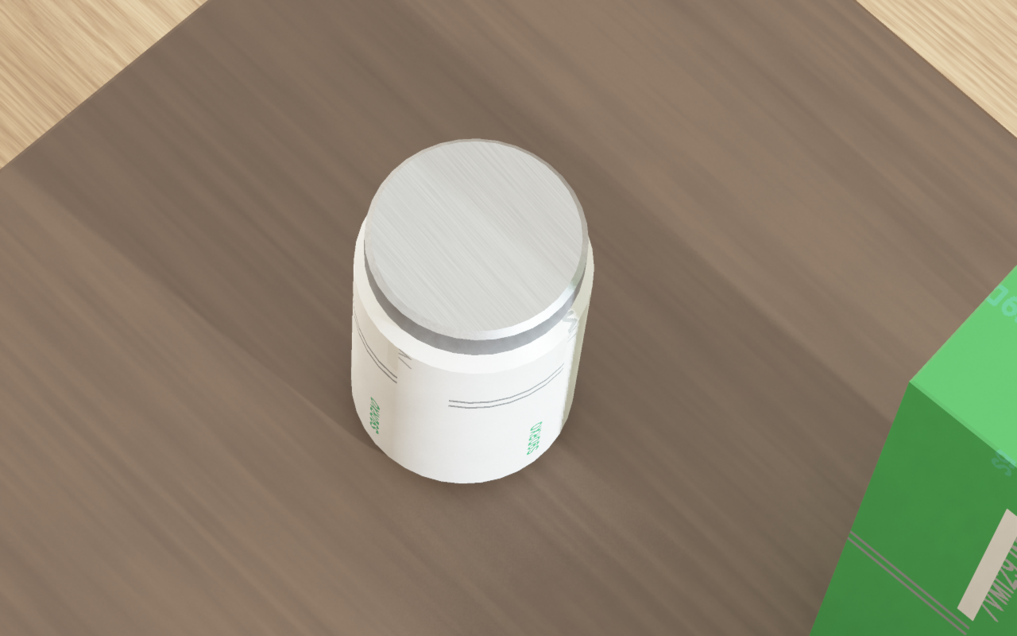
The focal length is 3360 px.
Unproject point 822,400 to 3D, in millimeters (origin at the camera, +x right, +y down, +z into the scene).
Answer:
(105, 27, 1122)

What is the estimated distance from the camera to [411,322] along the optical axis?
3.298 feet

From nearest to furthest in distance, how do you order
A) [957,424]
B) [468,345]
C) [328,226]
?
[957,424] → [468,345] → [328,226]

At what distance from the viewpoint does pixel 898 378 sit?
1127 millimetres

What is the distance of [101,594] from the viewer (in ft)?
3.54

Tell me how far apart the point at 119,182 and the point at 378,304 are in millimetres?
159

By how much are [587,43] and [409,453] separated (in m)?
0.18

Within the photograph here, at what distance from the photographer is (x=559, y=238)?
1015 mm

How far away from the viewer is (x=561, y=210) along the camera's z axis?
3.344 feet

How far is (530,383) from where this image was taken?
3.396 ft

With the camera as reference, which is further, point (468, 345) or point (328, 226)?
point (328, 226)

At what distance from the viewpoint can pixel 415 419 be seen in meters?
1.06

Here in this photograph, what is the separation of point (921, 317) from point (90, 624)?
0.30m

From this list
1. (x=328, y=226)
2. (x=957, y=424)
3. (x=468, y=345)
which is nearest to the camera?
(x=957, y=424)

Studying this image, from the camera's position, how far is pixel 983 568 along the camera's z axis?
95.1 cm

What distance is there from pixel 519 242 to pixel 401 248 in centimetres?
3.6

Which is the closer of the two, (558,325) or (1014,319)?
(1014,319)

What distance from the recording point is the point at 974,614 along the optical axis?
0.98 m

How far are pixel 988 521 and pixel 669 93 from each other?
11.31 inches

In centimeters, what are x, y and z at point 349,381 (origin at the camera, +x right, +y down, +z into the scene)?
(-5.3, 2.1, 111.6)

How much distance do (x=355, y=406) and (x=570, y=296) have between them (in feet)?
0.40

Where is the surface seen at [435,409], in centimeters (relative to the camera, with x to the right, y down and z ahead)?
(-2.3, 2.8, 104.5)

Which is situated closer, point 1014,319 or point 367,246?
point 1014,319
